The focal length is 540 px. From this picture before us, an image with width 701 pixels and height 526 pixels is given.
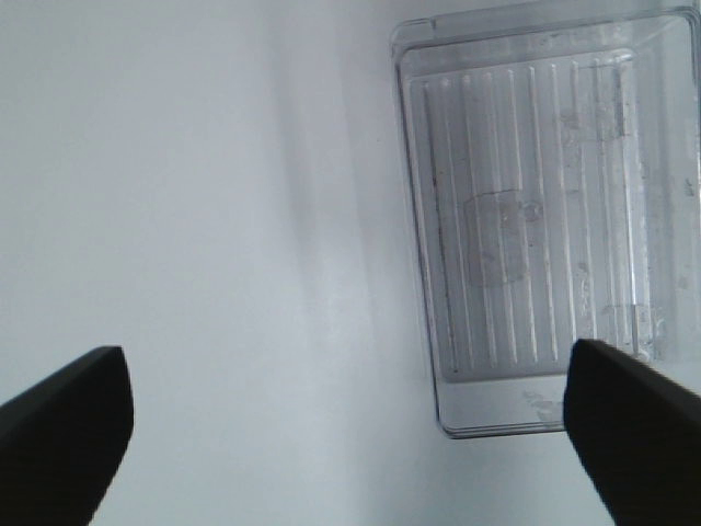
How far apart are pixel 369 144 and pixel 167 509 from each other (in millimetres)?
248

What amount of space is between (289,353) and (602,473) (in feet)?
0.730

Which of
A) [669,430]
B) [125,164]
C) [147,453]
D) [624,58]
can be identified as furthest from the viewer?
[147,453]

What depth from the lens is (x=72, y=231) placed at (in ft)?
1.015

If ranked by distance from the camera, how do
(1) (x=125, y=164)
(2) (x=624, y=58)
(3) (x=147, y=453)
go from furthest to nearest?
(3) (x=147, y=453) → (1) (x=125, y=164) → (2) (x=624, y=58)

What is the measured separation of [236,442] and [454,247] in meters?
0.171

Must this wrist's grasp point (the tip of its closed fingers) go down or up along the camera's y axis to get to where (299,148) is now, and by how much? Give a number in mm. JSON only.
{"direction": "up", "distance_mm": 81}

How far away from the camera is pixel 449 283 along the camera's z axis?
0.993ft

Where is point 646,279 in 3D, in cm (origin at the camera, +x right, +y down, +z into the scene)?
(16.2, 2.2, 29.6)

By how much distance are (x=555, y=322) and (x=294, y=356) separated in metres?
0.149

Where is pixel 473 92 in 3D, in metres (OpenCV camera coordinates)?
(0.067, -0.078, 0.289)

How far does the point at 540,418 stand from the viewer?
12.17 inches

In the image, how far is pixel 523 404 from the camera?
12.18 inches

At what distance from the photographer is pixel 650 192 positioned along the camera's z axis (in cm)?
29.0

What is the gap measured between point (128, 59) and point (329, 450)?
0.811ft

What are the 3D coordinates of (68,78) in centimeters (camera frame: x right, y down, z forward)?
(-15.3, -8.8, 29.8)

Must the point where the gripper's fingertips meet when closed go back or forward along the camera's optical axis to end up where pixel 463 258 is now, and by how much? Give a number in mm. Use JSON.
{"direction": "forward", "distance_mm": 180}

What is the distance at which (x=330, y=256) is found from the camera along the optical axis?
0.998 ft

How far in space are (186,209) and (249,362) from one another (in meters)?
0.094

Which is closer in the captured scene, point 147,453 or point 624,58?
point 624,58

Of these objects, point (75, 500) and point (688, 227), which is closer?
point (75, 500)

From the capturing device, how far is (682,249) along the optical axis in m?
0.293

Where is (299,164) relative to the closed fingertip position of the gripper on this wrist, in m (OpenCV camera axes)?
(-0.027, -0.073, 0.177)

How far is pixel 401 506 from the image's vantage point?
12.62 inches

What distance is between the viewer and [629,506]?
9.9cm

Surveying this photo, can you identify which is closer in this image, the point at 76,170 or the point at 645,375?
the point at 645,375

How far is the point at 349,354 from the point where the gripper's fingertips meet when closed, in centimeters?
19.3
